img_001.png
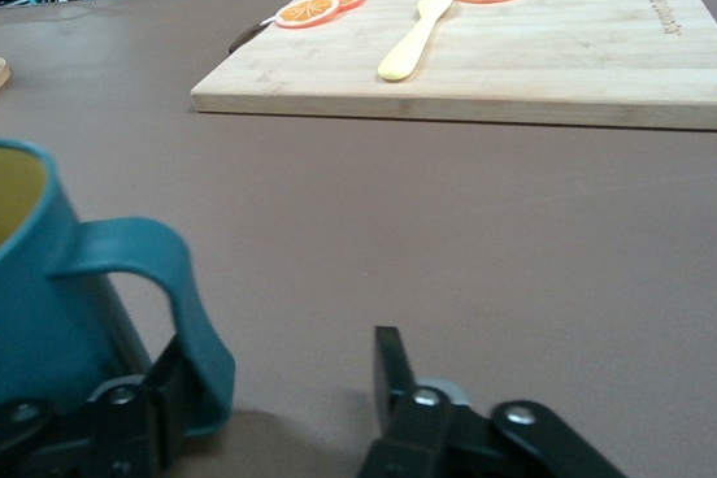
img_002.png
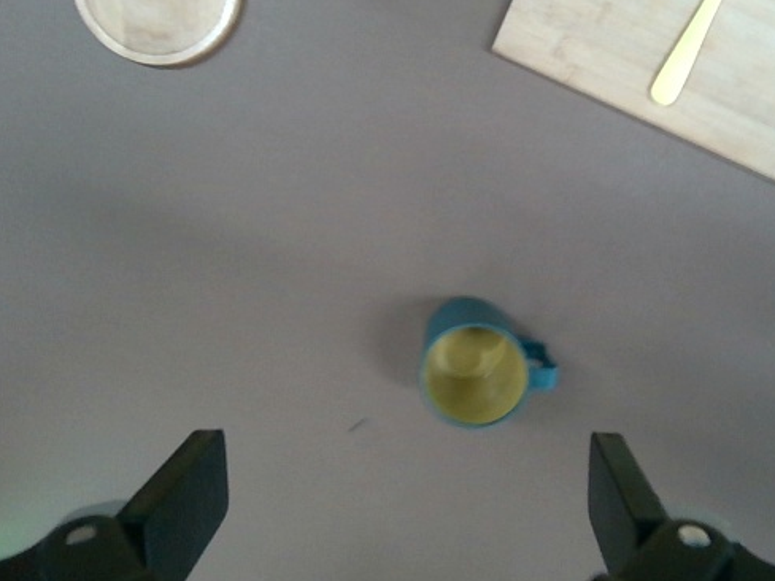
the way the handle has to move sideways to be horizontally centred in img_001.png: right.
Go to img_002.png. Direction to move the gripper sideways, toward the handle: right.
